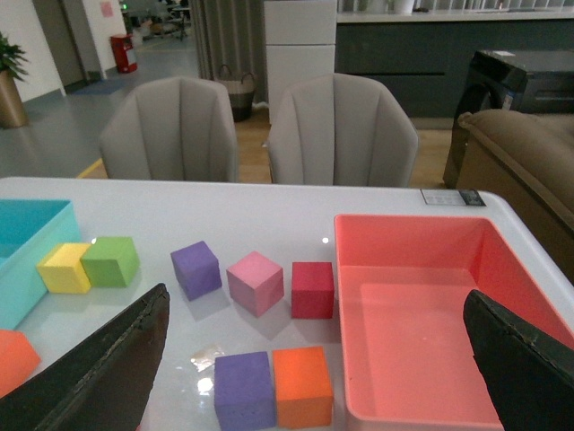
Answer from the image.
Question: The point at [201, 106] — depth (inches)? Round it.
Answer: 43 inches.

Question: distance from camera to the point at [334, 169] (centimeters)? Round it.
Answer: 112 centimeters.

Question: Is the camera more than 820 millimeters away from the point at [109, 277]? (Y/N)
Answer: N.

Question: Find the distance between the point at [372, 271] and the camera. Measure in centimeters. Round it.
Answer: 62 centimeters.

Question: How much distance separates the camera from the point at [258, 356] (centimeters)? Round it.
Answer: 40 centimeters.

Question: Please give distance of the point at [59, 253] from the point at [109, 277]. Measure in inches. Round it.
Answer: 4 inches.

